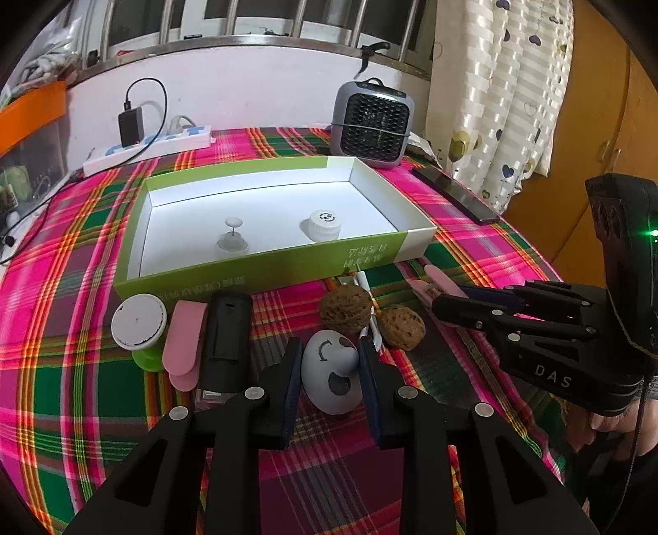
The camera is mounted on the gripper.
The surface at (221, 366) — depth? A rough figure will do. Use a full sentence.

The photo places the surface at (221, 366) at a depth of 109 millimeters.

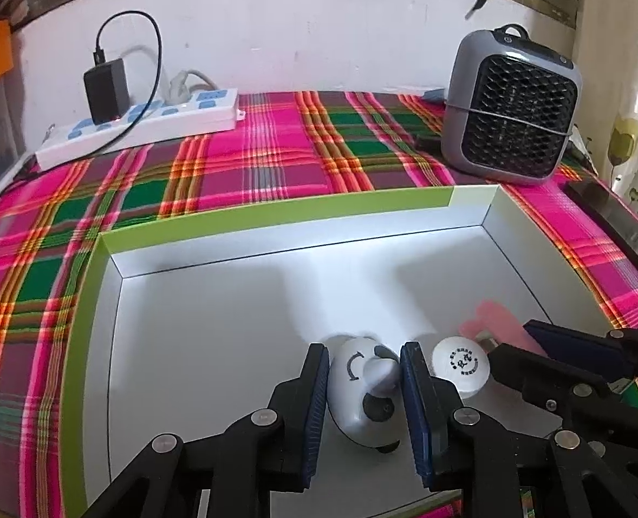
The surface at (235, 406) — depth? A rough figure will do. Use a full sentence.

The photo places the surface at (235, 406) at a depth of 128 millimeters.

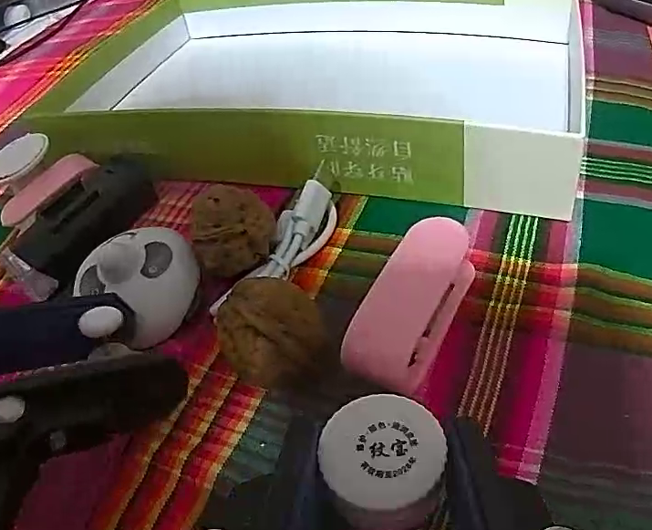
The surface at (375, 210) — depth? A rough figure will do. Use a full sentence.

The photo places the surface at (375, 210) at a depth of 196 millimeters.

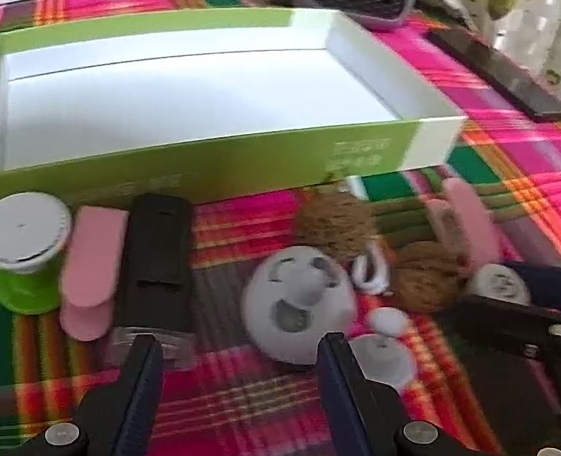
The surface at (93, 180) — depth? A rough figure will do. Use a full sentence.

The photo places the surface at (93, 180) at a depth of 162 millimeters.

